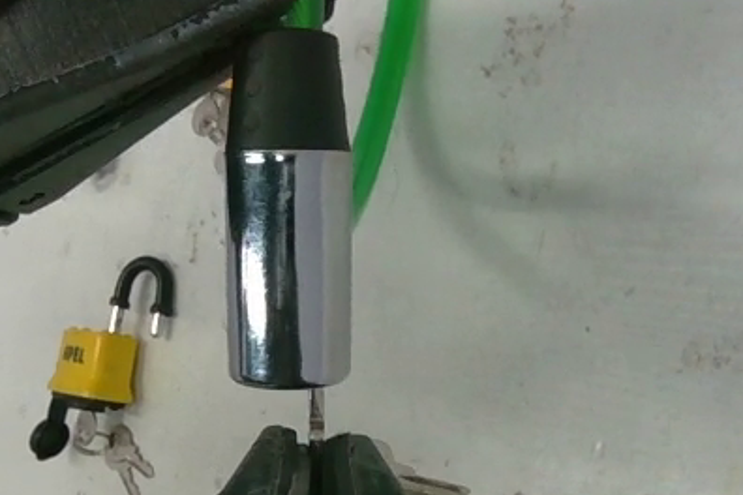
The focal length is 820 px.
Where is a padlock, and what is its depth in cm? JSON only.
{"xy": [96, 357], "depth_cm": 40.5}
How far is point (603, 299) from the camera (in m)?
0.260
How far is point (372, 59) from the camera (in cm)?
33.2
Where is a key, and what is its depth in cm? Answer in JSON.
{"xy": [124, 458], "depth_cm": 42.5}
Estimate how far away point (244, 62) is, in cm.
13.3
